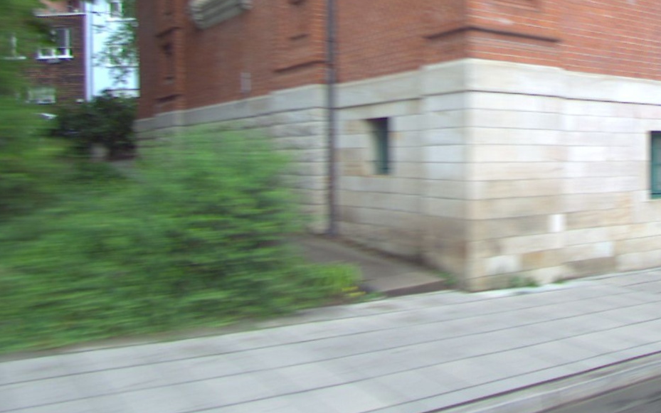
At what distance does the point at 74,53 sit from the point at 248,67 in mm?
37301

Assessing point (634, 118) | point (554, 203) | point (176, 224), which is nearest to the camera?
point (176, 224)

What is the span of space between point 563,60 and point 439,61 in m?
1.60

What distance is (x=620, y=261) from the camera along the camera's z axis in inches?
360

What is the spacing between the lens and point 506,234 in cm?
794

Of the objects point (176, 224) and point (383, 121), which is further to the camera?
point (383, 121)

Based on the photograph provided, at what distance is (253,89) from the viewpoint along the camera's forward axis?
1283 cm

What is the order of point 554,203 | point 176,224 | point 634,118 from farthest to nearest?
point 634,118 > point 554,203 > point 176,224

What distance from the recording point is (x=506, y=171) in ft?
26.0

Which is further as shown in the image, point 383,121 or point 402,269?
point 383,121

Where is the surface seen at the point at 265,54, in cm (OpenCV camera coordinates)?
(-109, -252, 1236)

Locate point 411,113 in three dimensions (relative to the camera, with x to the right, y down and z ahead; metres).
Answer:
(1.03, -1.13, 8.84)

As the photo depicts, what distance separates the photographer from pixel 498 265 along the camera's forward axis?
7.92m

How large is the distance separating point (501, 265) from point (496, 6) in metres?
2.86

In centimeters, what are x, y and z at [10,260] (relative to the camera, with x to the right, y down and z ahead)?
(-249, 40, 613)

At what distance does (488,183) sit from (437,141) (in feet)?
2.69

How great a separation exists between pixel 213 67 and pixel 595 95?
8213 mm

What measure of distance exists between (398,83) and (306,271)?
2.74 meters

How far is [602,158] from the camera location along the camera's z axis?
8.91 meters

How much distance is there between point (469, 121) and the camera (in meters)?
7.65

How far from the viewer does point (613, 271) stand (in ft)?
29.6

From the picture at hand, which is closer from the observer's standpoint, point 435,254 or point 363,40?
point 435,254

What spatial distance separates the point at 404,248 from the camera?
9.11m
